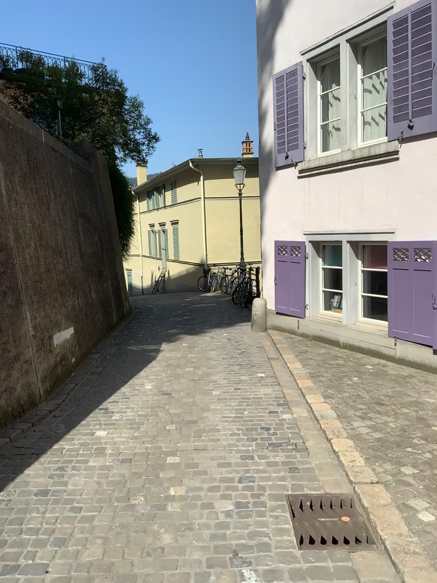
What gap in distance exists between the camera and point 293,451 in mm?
3371

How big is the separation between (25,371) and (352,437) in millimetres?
2748

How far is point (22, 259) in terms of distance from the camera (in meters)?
4.49

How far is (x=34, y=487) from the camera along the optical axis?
2.94 m

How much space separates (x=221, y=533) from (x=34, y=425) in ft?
7.15

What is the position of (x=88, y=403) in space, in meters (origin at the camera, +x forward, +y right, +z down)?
(4.57, -1.22, 1.06)

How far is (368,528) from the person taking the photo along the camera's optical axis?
2391 mm

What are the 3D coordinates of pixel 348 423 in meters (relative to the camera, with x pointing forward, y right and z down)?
(3.71, 0.98, 1.02)

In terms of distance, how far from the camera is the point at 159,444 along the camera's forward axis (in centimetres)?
354

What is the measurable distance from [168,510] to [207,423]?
134 cm

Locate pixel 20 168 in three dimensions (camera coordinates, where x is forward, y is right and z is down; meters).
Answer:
(4.80, -1.96, -1.19)

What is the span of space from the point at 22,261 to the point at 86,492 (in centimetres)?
241

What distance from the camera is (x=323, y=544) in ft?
7.57

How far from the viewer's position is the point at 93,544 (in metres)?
2.33

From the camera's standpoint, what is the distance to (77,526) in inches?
98.1

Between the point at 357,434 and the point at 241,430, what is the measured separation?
0.86 meters

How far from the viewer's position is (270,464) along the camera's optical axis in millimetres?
3170
